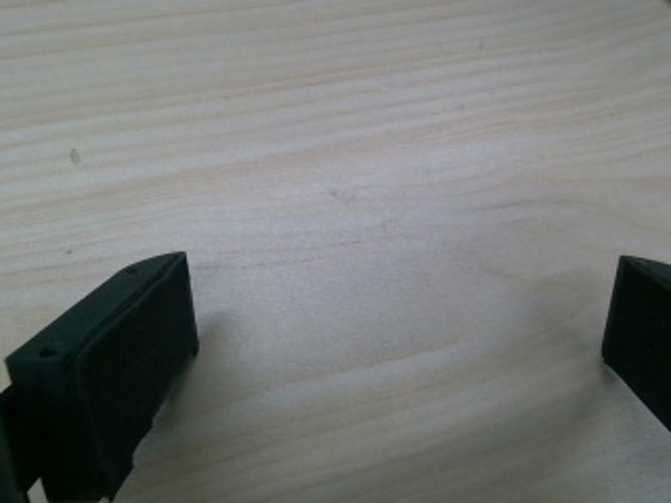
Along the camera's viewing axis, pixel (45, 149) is 13.5cm out.
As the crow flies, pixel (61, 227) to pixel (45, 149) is 2.7cm.
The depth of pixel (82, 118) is 13.9cm.
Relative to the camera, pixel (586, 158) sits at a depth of 13.7cm.
